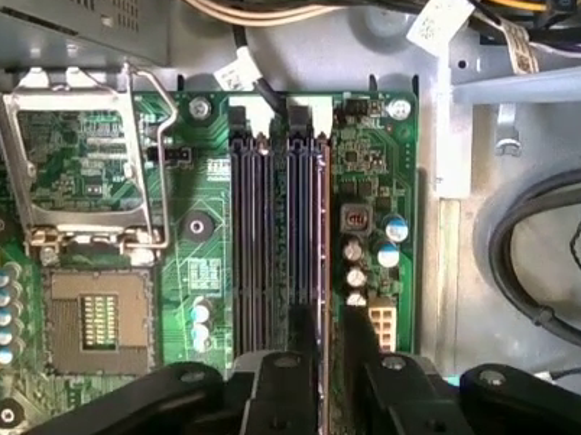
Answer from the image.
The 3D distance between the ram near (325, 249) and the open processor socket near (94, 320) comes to 0.094 metres.
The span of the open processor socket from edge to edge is 0.039 metres.
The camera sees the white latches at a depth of 0.192 metres.
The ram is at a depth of 0.193 metres.
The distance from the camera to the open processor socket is 0.216 metres.
